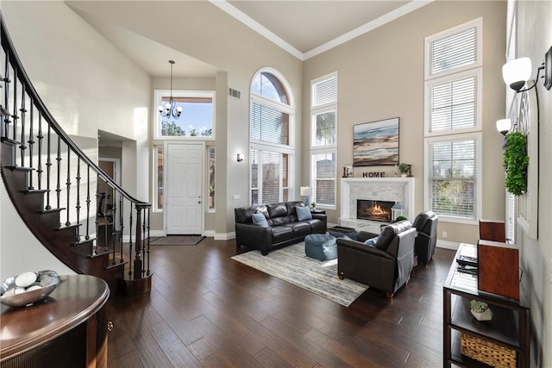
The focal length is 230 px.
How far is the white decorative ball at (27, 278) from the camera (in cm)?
128.2
